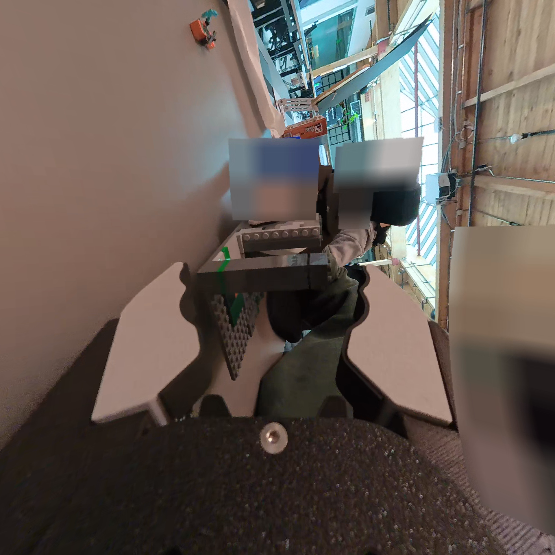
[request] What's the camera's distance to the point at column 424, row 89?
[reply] 495.6 cm.
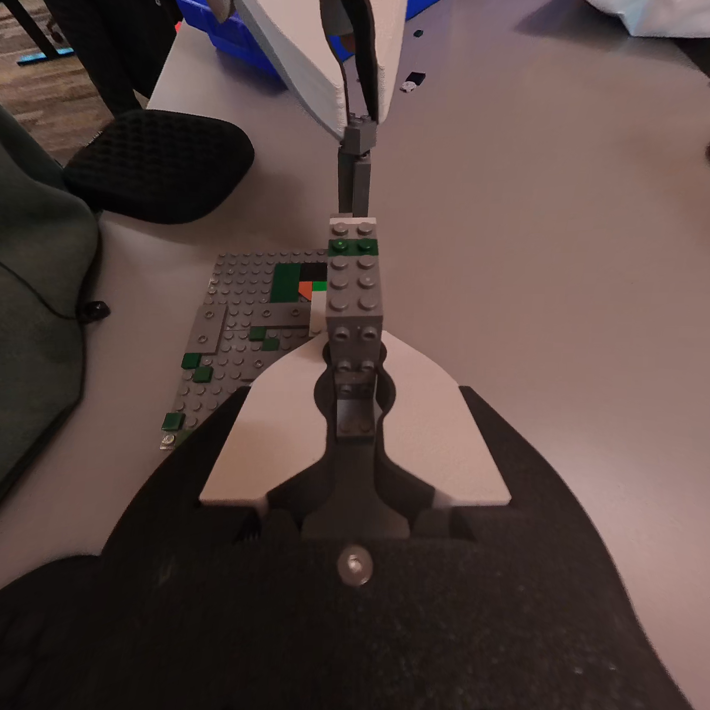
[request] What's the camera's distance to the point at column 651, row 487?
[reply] 14.5 cm.
